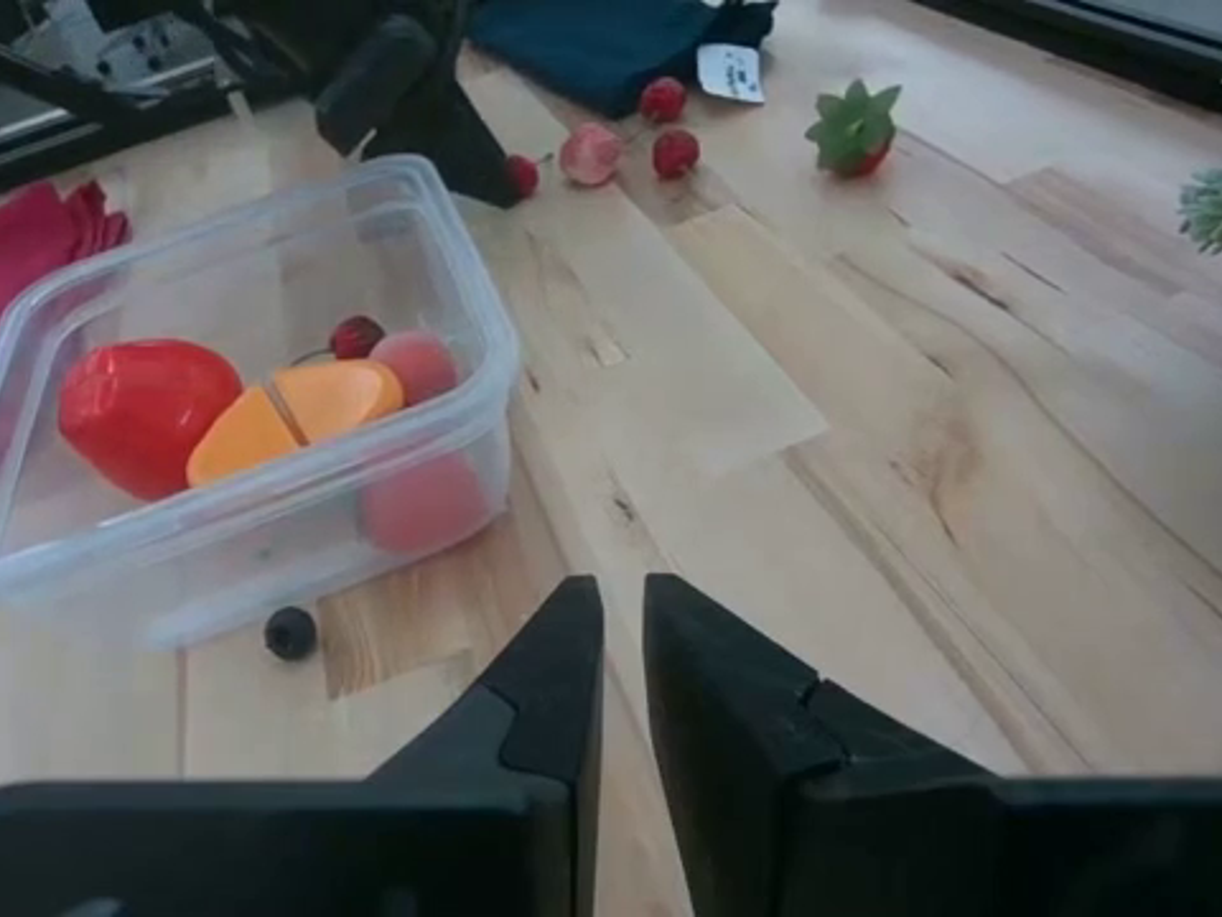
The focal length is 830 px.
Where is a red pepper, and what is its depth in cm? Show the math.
Position in the image: (146, 393)
Opposite edges: (100, 472), (178, 341)
Apparent size = √((178 − 100)² + (472 − 341)²) = 152 px
Actual size ≈ 5.3 cm
Distance = focal length × actual size / apparent size = 830 × 5.3 / 152 = 28.9 cm
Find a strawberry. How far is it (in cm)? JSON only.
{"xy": [678, 143], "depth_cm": 40.1}
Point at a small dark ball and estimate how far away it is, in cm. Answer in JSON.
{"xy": [288, 632], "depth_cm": 24.8}
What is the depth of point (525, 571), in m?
0.255
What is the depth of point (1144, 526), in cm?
21.9
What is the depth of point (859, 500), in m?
0.246
